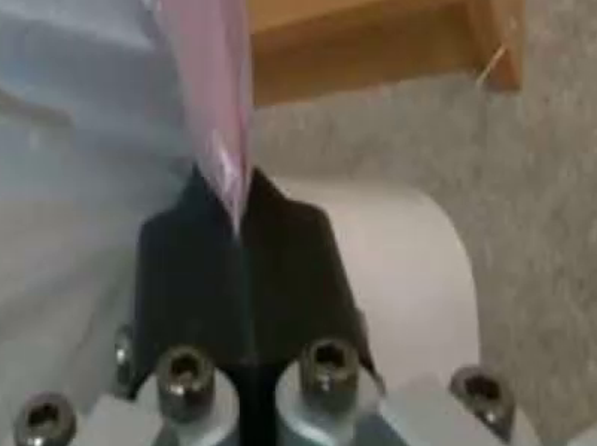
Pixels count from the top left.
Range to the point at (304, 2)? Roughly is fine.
41 cm
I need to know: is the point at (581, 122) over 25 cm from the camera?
Yep
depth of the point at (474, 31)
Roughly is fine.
40 cm
